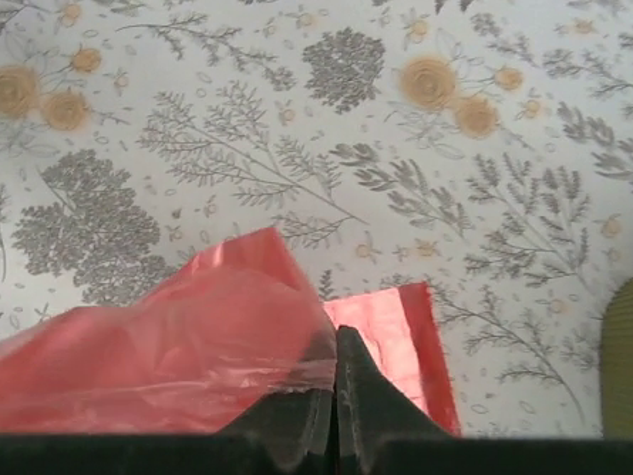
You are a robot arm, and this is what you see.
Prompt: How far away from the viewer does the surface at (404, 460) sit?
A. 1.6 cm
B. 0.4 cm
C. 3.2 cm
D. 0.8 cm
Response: C

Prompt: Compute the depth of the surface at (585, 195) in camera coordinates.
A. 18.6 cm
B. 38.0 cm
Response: B

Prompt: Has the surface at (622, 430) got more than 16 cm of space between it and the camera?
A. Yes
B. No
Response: A

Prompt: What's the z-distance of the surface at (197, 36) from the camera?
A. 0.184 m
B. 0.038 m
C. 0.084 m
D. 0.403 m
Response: D

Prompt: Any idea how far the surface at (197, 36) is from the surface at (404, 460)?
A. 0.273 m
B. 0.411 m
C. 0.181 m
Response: B

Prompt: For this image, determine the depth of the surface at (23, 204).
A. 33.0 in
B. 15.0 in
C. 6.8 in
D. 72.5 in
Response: B

